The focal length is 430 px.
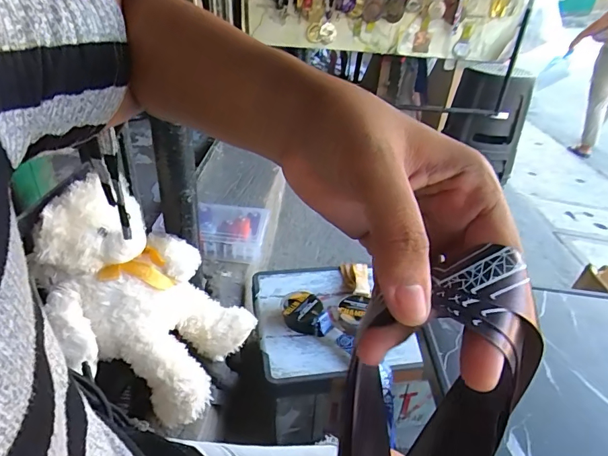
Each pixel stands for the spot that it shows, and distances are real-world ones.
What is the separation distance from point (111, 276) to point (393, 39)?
1.415 meters

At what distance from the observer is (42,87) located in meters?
0.221

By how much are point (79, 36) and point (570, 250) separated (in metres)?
2.324

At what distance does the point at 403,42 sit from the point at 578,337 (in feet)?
4.675

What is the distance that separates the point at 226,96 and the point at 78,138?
0.126 meters

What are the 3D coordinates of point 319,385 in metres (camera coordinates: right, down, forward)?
(0.023, 0.246, 0.661)

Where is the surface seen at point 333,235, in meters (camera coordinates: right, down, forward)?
(0.091, 0.025, 1.329)

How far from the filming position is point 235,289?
2.857ft

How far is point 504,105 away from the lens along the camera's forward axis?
1.692m

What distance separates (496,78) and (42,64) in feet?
5.904

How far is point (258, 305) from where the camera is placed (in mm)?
814

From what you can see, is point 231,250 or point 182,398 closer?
point 182,398

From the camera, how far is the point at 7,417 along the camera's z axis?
0.471 feet

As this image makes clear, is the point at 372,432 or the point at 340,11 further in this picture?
the point at 340,11

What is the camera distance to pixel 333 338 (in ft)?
2.385

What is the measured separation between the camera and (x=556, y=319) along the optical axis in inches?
14.70

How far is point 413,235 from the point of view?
13.8cm

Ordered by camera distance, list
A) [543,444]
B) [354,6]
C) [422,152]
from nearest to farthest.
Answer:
[422,152], [543,444], [354,6]

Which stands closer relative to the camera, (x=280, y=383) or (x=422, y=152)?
(x=422, y=152)

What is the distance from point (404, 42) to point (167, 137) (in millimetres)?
1248

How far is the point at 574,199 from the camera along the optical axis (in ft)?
8.077

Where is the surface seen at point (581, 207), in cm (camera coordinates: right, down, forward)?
(153.0, -11.2, 237.6)

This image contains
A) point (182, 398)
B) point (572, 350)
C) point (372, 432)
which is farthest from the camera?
point (182, 398)
